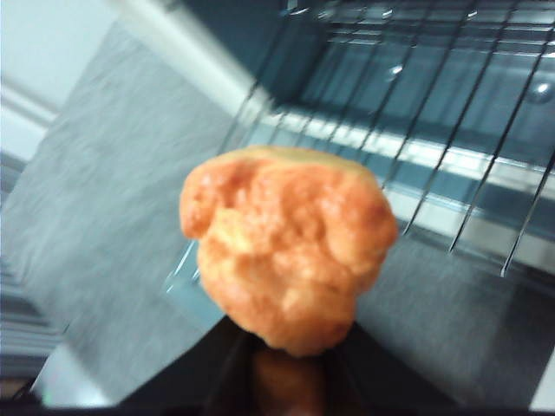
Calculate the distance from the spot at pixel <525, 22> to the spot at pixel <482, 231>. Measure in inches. About 5.5 inches, straight-line.
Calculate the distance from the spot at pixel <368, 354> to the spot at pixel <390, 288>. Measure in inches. About 7.7 inches, straight-line.
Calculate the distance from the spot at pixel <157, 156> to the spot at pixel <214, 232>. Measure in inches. About 16.5 inches, straight-line.
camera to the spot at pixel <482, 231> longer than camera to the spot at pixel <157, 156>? no
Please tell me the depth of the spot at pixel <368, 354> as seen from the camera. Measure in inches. Depth: 3.2 inches.
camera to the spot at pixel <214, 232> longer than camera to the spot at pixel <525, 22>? no
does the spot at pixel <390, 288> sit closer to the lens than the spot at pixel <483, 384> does no
